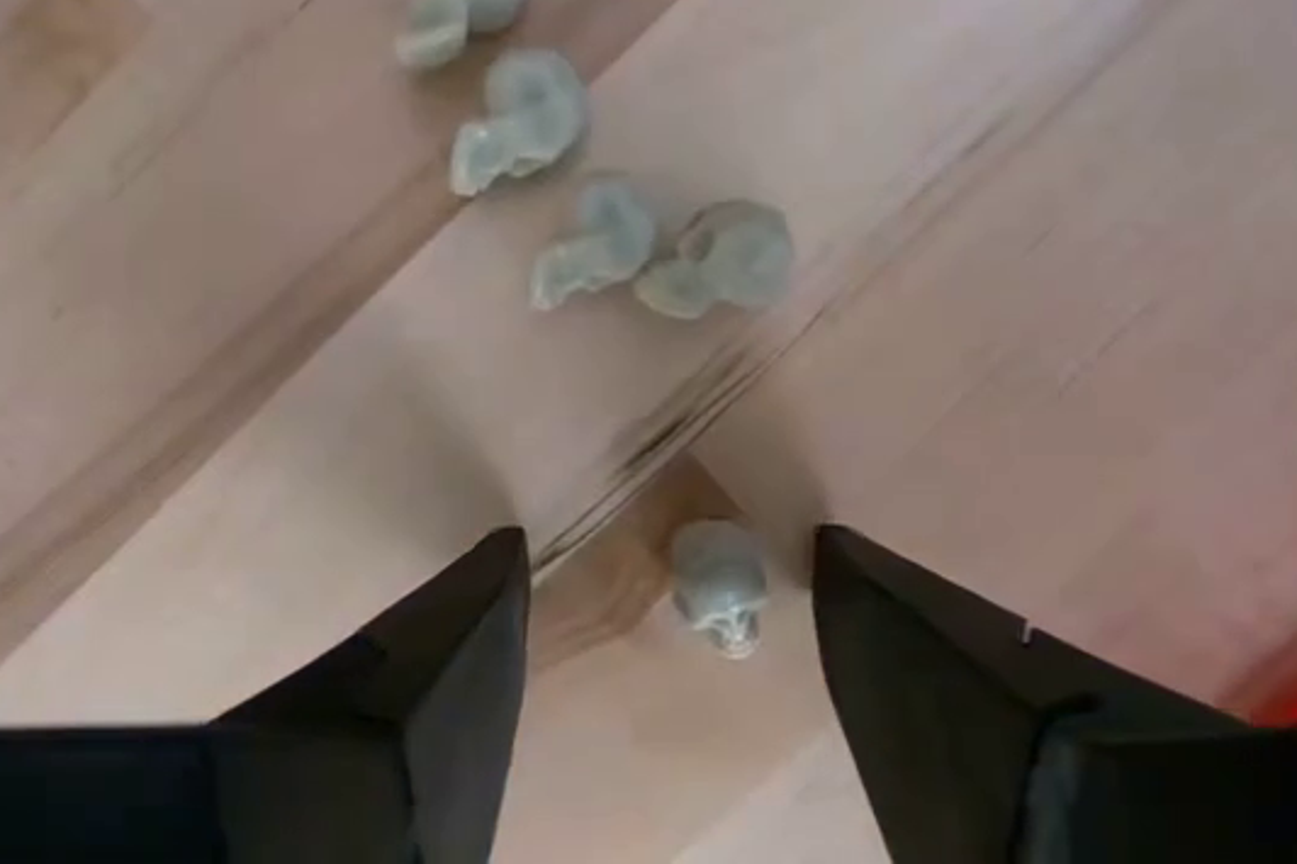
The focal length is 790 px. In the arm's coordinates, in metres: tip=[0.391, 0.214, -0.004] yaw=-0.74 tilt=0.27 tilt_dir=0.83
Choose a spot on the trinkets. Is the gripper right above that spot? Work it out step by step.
Trinkets: at (719, 585)
Where the gripper would land: (682, 559)
Offset right in the image: about 0.004 m
Offset up in the image: about -0.002 m
Image right, in the arm's axes = (cos(yaw), sin(yaw)) = (cos(-0.74), sin(-0.74)) = (0.738, -0.674)
Image up, in the arm's axes = (-sin(yaw), cos(yaw)) = (0.674, 0.738)
Move = offset right * image right + offset up * image up = 0.004 * (0.738, -0.674) + (-0.002) * (0.674, 0.738) = (0.002, -0.004) m
Goal = tip + move = (0.391, 0.214) + (0.002, -0.004) = (0.393, 0.210) m
Distance to move = sqrt(0.002^2 + (-0.004)^2) = 0.004 m
Lined up (within 0.02 m)? 0.004 < 0.02, so yes
